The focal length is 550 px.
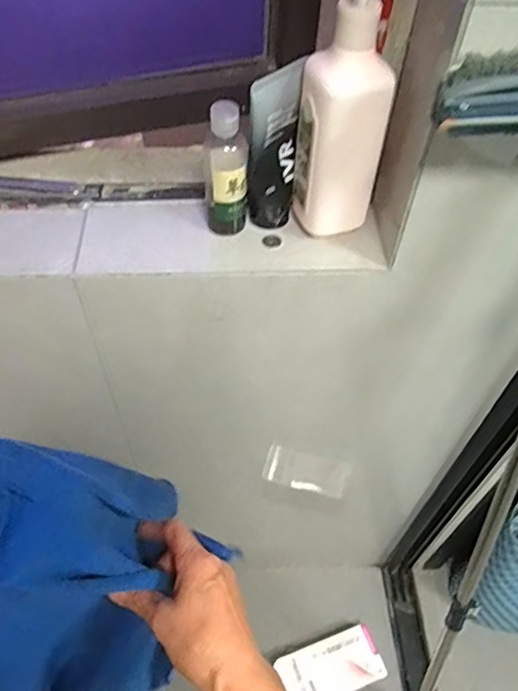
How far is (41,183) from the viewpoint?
61.3cm

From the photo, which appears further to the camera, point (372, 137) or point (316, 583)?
point (316, 583)

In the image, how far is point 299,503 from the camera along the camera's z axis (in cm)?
133.7

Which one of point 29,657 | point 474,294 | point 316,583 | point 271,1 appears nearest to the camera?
point 29,657

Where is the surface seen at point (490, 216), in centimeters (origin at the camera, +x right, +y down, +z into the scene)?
(19.8, -11.0, 47.7)

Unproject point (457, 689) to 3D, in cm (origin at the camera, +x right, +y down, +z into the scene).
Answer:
(43.2, 75.0, 120.3)

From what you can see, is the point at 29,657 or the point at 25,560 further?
the point at 29,657

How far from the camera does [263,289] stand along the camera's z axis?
1.759 feet

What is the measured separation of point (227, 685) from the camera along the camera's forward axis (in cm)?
34.8

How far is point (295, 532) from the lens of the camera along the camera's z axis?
1.32m

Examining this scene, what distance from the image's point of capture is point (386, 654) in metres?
1.19

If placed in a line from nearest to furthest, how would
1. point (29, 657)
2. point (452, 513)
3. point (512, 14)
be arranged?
point (512, 14) < point (29, 657) < point (452, 513)

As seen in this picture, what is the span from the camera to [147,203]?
1.903 ft

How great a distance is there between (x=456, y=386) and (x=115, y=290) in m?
0.44

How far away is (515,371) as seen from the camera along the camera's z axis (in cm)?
67.4

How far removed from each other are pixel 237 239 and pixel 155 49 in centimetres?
50.7

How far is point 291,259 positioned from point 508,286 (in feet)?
0.72

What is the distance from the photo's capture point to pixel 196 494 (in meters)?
0.94

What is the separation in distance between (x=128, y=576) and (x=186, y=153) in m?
0.49

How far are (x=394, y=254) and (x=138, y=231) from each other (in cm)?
24.9

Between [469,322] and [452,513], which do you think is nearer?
[469,322]

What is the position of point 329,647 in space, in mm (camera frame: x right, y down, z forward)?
(144, 618, 1129)

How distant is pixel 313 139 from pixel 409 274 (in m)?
0.16
